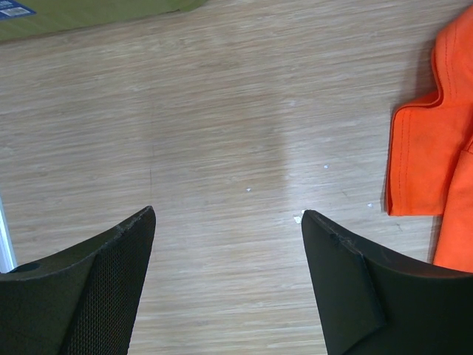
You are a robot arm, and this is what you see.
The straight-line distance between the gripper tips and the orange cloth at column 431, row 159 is 0.24 meters.
